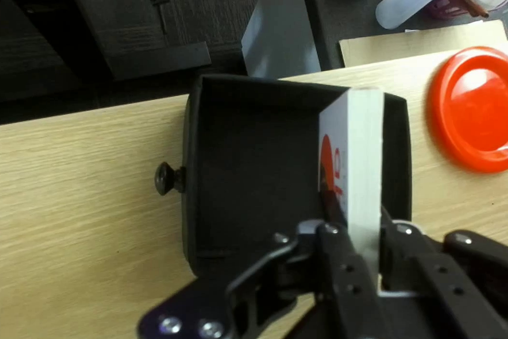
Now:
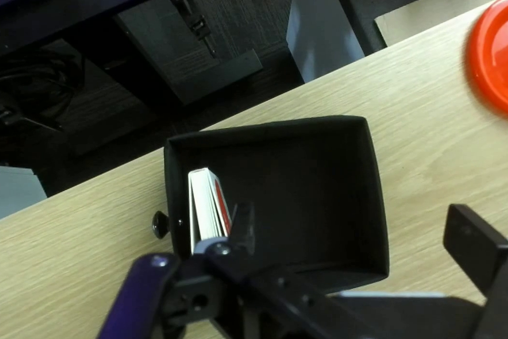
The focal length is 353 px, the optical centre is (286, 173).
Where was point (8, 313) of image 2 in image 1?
out of view
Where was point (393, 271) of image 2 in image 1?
hidden
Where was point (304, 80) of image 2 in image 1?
hidden
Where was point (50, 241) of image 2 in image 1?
out of view
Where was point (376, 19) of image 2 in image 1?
[341, 41]
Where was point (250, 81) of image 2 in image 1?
[195, 74]
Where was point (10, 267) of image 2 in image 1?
out of view
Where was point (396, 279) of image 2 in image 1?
hidden
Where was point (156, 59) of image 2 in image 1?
[93, 23]
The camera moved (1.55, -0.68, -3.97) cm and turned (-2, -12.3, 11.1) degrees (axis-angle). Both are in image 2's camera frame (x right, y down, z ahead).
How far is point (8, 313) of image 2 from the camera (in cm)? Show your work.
In image 1: out of view, so can't triangulate
Estimated depth ≈ 31.4 cm
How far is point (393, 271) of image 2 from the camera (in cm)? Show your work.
In image 1: hidden, so can't triangulate
Estimated depth ≈ 34.2 cm
